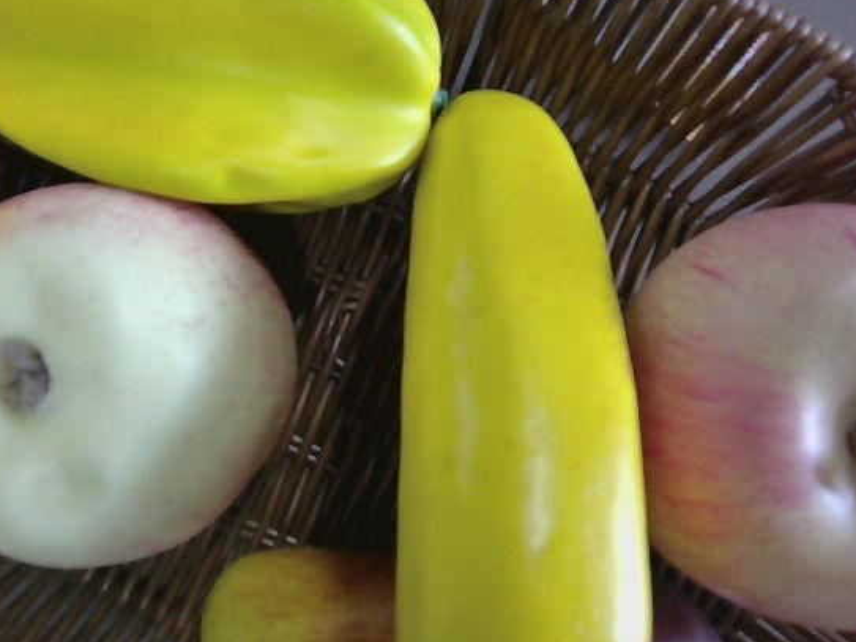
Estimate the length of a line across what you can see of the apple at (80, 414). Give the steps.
Physical size ≈ 7.5 cm
Edge pixels: (49, 565), (126, 191)
Size in pixels = √((126 − 49)² + (565 − 191)²) = 382 px
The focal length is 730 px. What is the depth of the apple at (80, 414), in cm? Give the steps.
Distance from the camera = focal length × physical size / size in pixels = 730 × 7.5 / 382 = 14.3 cm
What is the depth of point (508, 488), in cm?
10.8
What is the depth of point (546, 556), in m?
0.104
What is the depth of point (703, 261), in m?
0.136
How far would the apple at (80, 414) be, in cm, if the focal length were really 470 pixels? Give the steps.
Distance from the camera = focal length × physical size / size in pixels = 470 × 7.5 / 382 = 9.2 cm
